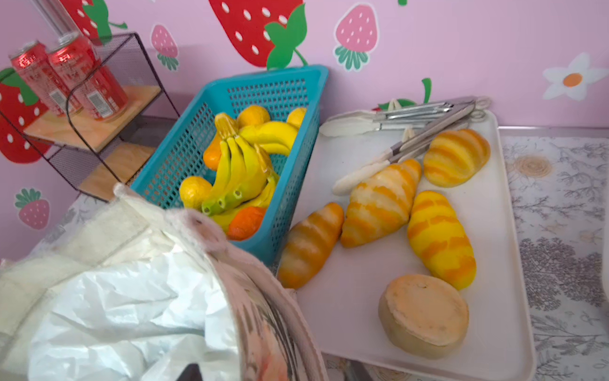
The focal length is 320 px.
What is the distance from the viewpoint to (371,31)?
49.3 centimetres

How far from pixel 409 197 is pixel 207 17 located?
0.459m

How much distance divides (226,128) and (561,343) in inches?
19.49

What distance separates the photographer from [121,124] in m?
0.480

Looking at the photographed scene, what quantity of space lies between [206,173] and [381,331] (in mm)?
408

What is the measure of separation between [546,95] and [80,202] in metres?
0.874

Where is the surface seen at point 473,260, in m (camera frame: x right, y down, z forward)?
(0.175, 0.070, 0.351)

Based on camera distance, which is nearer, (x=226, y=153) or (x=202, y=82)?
(x=226, y=153)

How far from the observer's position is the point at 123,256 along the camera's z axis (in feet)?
0.685

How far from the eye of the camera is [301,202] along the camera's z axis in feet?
1.617

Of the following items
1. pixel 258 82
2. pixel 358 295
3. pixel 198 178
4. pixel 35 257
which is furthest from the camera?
pixel 258 82

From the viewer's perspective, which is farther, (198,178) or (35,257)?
(198,178)

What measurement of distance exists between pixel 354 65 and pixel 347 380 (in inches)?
20.33

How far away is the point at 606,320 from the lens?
315 mm

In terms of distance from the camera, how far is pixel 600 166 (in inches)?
16.59

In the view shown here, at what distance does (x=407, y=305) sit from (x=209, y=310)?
0.207 m

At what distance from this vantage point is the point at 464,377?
0.998 ft

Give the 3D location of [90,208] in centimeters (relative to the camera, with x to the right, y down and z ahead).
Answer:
(-47.3, 3.7, 64.8)

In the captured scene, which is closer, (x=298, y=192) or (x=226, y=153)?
(x=298, y=192)

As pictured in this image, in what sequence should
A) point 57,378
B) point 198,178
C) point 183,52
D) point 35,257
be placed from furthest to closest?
point 183,52
point 198,178
point 35,257
point 57,378

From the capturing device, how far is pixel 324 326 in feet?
1.207

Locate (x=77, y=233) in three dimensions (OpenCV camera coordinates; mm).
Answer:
(-149, 26, 192)

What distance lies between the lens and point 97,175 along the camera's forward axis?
69.7cm
